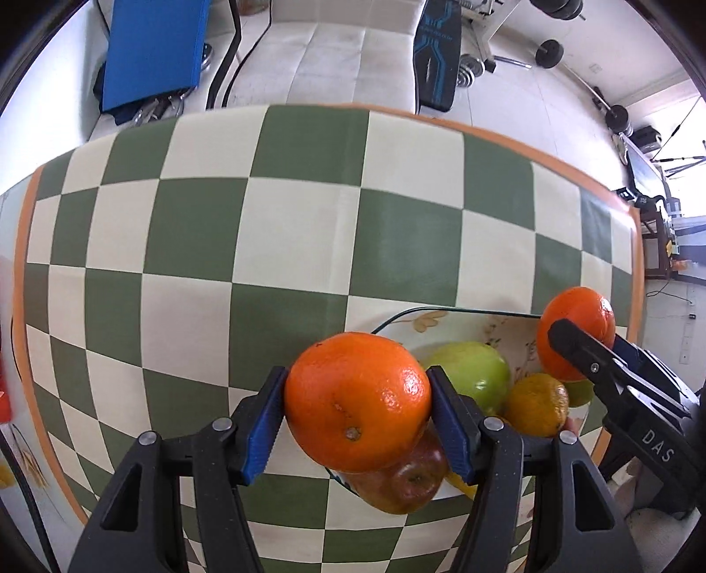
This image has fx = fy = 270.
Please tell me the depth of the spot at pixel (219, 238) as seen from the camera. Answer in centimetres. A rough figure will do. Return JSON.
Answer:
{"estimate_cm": 17}
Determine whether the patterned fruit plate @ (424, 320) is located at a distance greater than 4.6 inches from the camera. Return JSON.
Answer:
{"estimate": true}
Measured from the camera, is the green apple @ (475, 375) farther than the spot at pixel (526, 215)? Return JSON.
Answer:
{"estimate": false}
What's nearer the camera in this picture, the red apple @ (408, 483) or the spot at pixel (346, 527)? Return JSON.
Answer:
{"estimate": "red apple @ (408, 483)"}
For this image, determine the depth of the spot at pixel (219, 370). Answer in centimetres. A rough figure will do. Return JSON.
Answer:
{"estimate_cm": 17}
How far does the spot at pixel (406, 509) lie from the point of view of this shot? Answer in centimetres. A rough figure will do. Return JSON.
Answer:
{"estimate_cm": 13}
